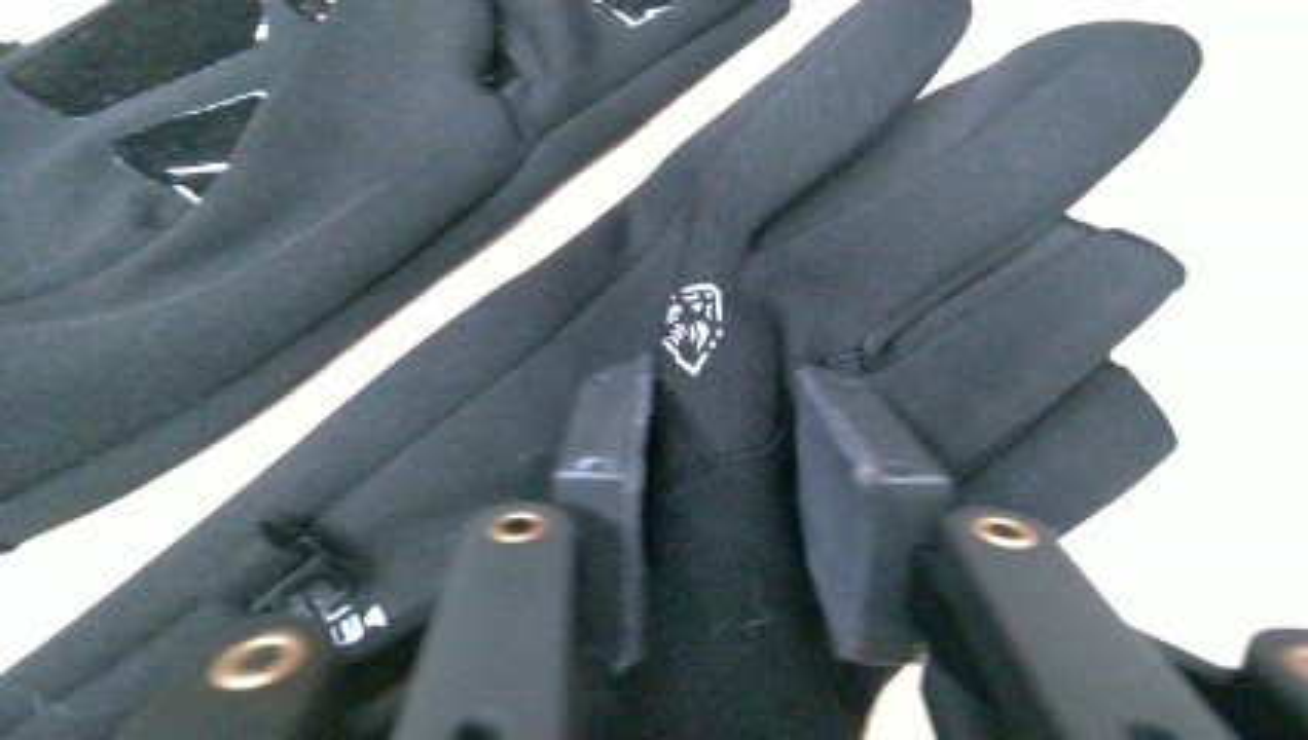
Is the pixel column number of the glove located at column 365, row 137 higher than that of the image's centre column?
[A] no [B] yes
A
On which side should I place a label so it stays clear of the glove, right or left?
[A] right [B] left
A
